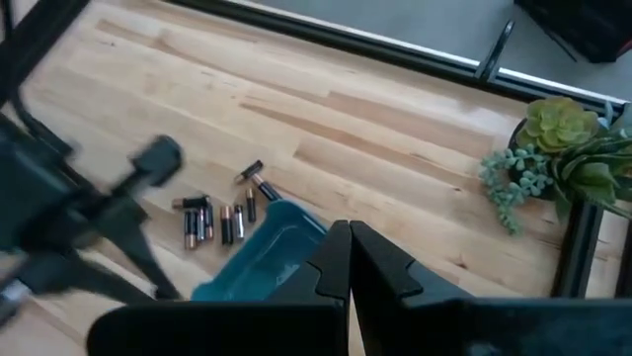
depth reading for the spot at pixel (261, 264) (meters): 0.38
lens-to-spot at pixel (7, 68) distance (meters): 0.55
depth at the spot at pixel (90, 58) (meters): 0.55
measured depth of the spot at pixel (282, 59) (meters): 0.49
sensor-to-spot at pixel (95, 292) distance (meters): 0.22
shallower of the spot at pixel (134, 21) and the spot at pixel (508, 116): spot at pixel (508, 116)
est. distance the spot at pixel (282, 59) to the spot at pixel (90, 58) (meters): 0.35
